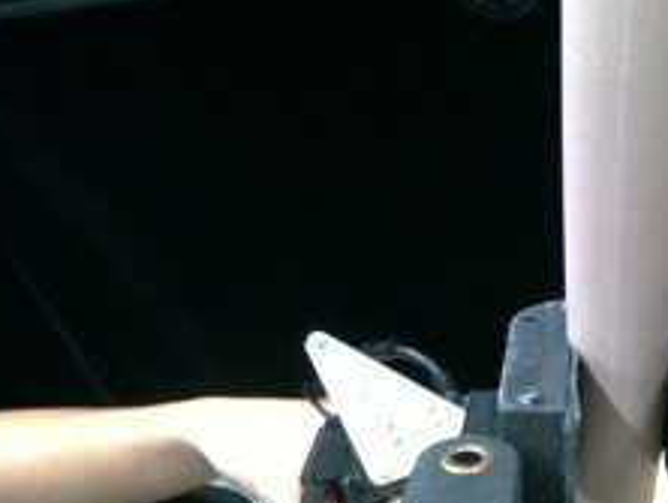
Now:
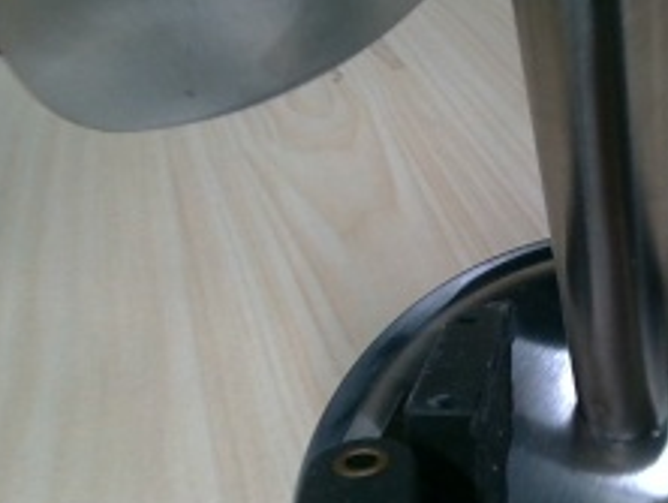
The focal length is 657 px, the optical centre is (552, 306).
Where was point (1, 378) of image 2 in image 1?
out of view
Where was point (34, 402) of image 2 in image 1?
out of view
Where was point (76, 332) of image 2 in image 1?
out of view
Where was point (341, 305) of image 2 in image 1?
out of view
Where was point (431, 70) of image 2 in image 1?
out of view
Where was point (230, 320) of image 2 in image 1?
out of view
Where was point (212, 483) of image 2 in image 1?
out of view
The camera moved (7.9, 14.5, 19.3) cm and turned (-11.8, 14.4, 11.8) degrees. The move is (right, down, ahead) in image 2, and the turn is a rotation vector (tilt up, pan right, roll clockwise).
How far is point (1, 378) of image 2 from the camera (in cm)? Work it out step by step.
Same point in image 1: out of view, so can't triangulate
Estimated depth: about 18.4 cm
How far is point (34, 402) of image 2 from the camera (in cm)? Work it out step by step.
Same point in image 1: out of view, so can't triangulate
Estimated depth: about 17.7 cm
